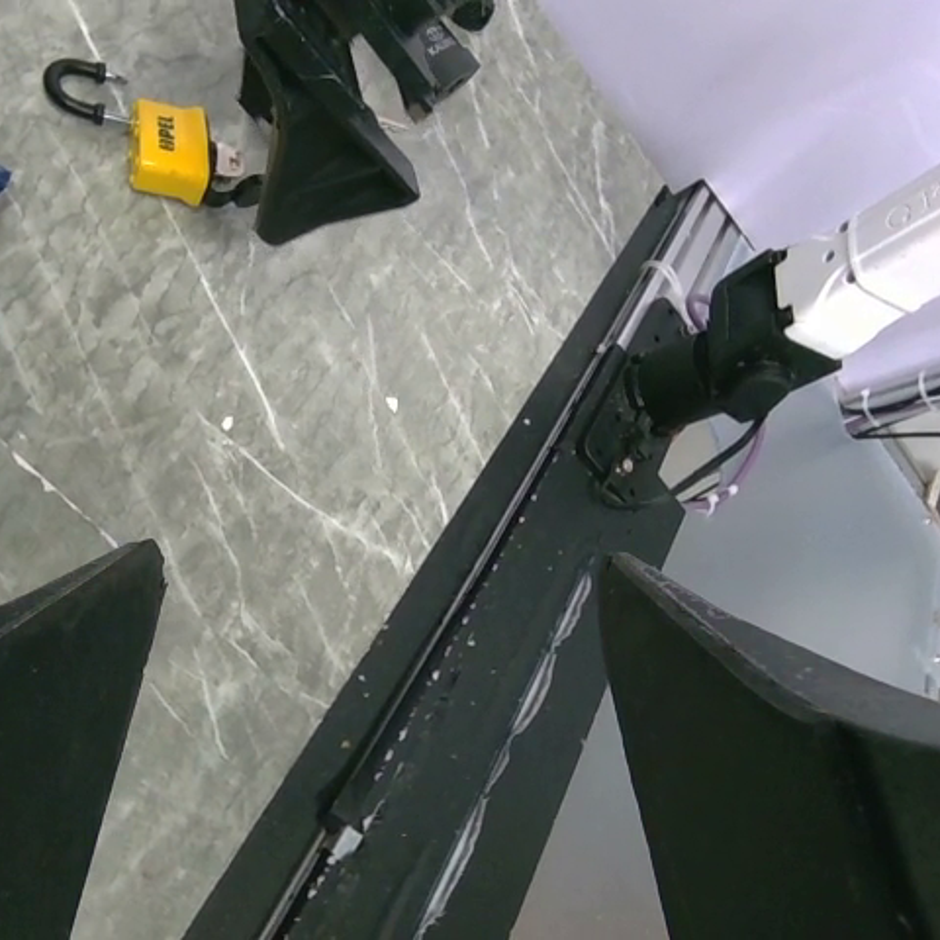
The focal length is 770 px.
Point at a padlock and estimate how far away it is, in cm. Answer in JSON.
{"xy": [179, 161], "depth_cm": 38.1}
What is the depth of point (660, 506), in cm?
57.8
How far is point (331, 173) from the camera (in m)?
0.31
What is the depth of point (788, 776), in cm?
7.3
